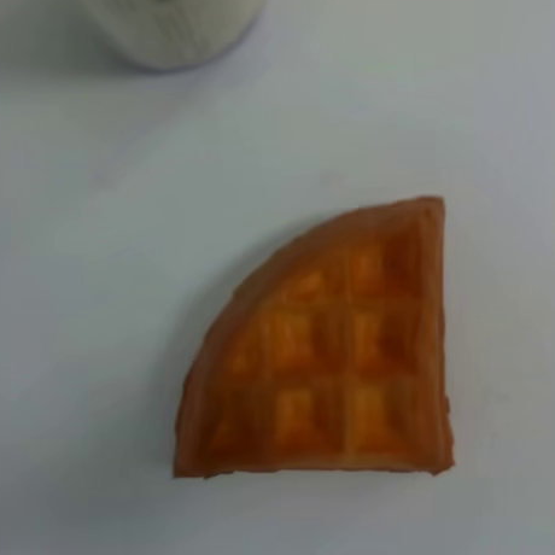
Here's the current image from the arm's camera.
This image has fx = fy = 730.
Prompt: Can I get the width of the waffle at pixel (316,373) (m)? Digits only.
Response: 0.067

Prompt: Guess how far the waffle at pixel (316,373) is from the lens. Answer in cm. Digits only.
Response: 20.6

